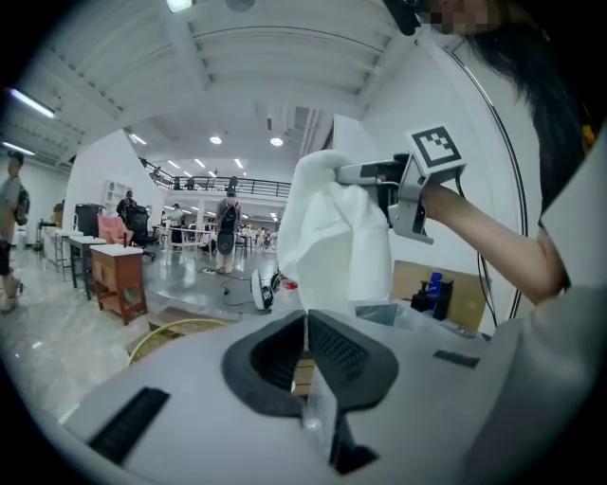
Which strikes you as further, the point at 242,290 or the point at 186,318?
the point at 242,290

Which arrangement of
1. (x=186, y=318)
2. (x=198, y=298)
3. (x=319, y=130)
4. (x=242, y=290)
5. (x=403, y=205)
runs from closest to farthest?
(x=403, y=205), (x=186, y=318), (x=198, y=298), (x=242, y=290), (x=319, y=130)

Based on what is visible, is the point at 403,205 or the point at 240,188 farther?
the point at 240,188

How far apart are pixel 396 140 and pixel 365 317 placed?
1.26 meters

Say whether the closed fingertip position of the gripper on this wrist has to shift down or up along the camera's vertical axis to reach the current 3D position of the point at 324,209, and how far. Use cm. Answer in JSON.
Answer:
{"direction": "up", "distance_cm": 9.6}

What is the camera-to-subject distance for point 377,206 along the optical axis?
201 millimetres

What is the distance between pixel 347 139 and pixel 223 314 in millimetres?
2810

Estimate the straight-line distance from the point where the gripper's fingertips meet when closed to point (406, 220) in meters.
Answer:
0.17

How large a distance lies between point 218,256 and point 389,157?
324.1 centimetres

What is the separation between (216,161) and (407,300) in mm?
8371

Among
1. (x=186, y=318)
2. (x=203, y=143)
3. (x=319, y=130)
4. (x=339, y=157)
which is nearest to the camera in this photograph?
(x=339, y=157)

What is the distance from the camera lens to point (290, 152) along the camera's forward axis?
6.21m

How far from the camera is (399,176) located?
163 millimetres

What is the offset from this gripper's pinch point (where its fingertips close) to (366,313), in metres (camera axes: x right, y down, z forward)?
(0.278, 0.283, 0.481)

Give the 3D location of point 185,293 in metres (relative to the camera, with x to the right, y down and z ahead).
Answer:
(-1.469, 0.649, 1.398)

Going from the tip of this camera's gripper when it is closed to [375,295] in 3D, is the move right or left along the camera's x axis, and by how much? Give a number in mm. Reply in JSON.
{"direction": "right", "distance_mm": 82}

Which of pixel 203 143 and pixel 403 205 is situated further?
pixel 203 143

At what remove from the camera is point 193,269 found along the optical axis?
233.3 cm

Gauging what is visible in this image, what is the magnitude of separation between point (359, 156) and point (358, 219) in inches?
68.42

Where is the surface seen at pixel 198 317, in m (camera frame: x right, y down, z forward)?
(-1.053, 0.769, 1.123)

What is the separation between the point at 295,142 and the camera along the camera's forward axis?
564.4 centimetres

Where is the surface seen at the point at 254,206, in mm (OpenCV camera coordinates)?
(-2532, -1752, 6881)

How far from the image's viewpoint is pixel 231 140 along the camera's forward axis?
5359 mm

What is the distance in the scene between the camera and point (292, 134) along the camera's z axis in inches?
201.91

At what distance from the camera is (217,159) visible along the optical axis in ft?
19.14

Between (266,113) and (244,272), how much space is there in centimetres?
530.7

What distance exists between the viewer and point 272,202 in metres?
6.73
